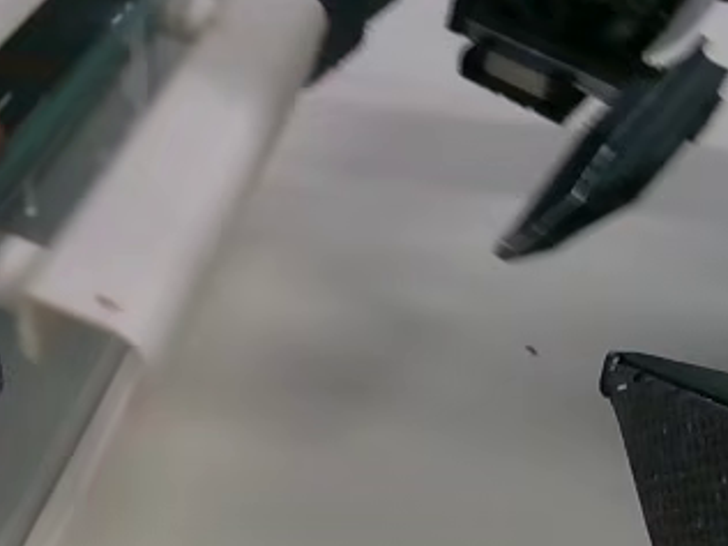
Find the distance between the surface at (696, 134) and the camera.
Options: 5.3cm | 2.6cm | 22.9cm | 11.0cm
22.9cm
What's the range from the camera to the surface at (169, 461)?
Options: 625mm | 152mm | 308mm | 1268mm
308mm
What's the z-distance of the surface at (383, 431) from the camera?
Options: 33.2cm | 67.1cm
33.2cm
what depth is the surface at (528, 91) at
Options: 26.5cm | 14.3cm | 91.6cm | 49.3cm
26.5cm
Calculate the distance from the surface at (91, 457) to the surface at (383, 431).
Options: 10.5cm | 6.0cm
10.5cm
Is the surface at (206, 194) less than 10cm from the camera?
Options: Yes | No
No
